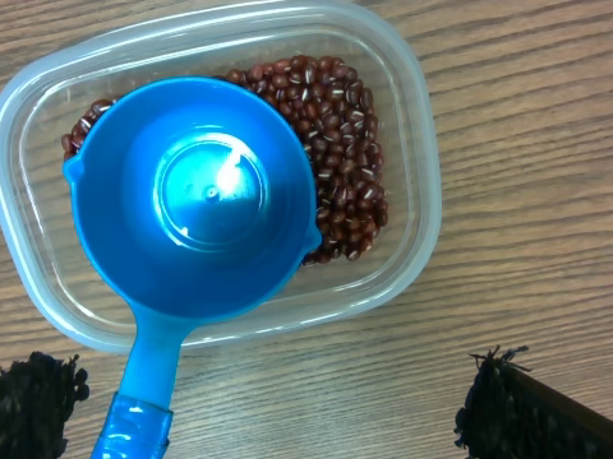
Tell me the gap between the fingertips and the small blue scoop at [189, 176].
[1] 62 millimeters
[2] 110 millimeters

[2]

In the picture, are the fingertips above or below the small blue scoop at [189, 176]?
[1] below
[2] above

[1]

